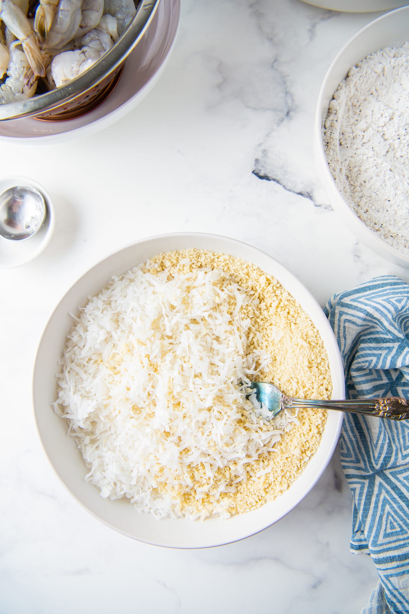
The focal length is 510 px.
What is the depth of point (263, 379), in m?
0.386
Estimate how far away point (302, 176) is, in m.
0.430
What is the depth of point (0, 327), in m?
0.436
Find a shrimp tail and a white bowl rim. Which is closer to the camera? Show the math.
Shrimp tail: pixel (33, 55), depth ≈ 32.0 cm
White bowl rim: pixel (333, 372), depth ≈ 37.0 cm
Compare the depths: 32.0 < 37.0
Closer to the camera: shrimp tail
